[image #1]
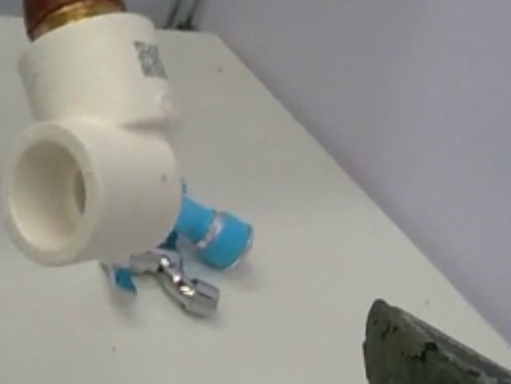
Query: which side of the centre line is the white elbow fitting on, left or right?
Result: left
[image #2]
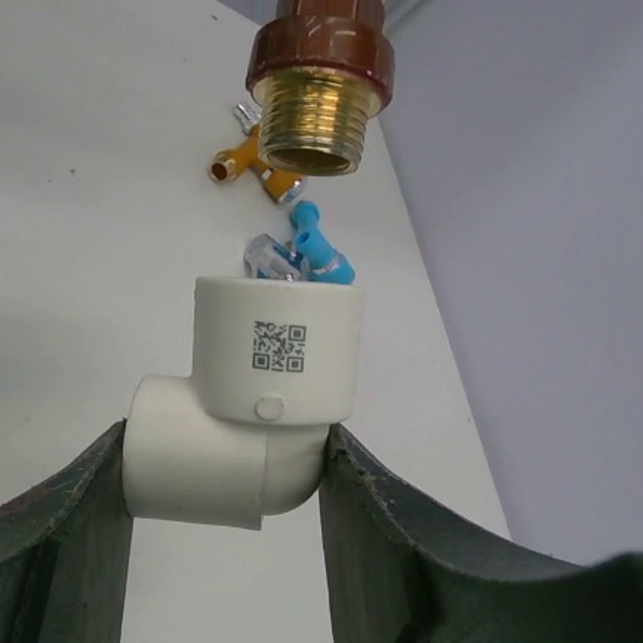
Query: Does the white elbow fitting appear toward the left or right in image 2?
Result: left
